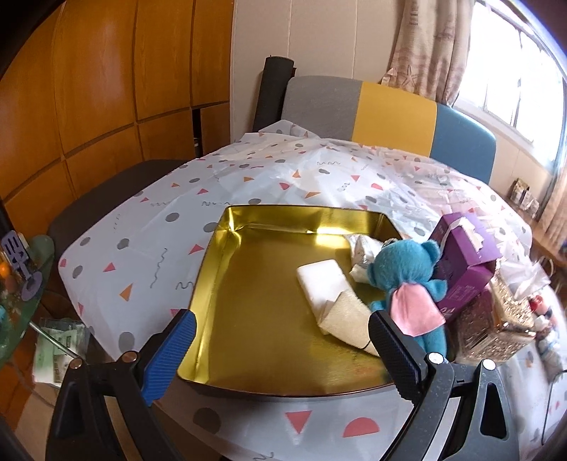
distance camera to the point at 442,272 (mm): 216
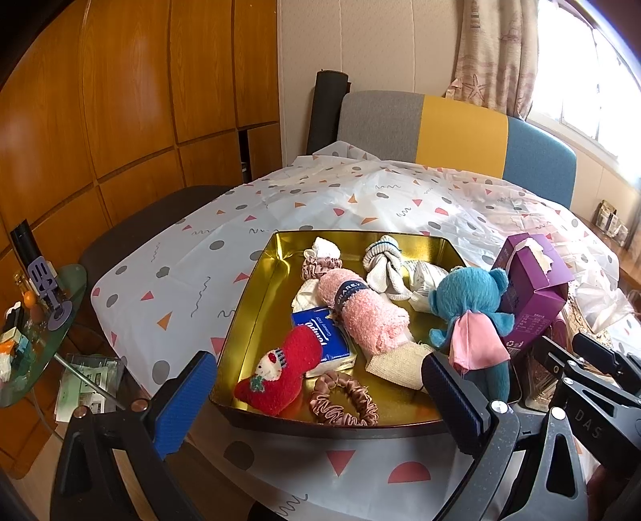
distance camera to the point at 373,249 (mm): 330
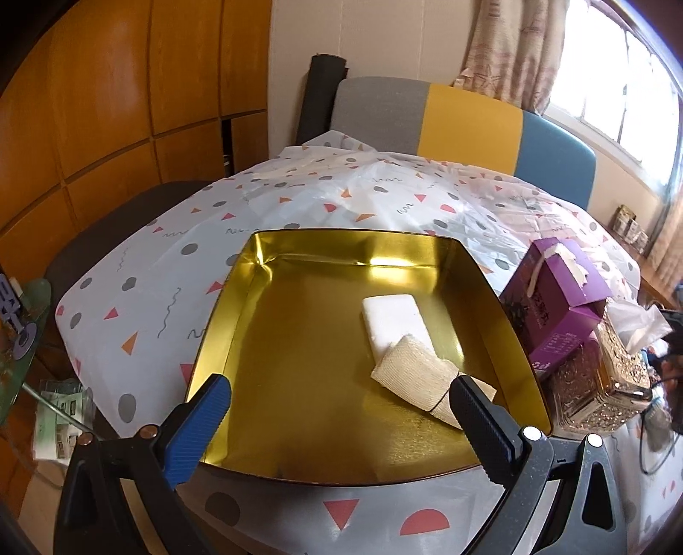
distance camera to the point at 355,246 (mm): 339
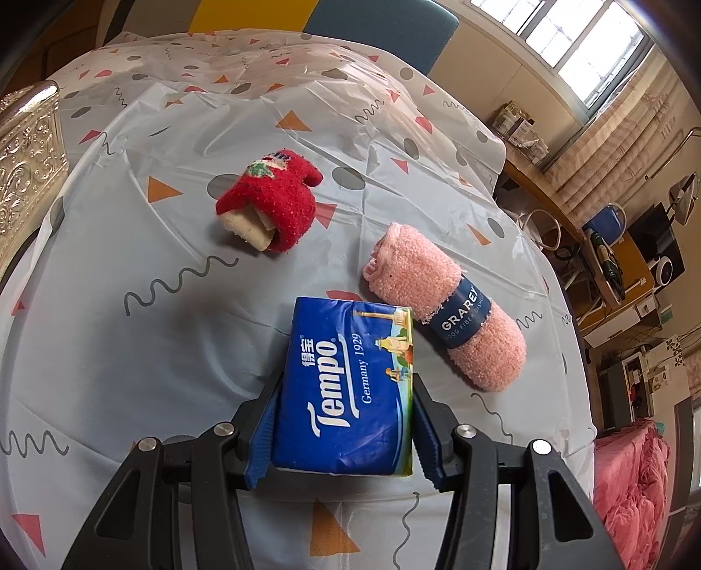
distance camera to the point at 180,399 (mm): 95
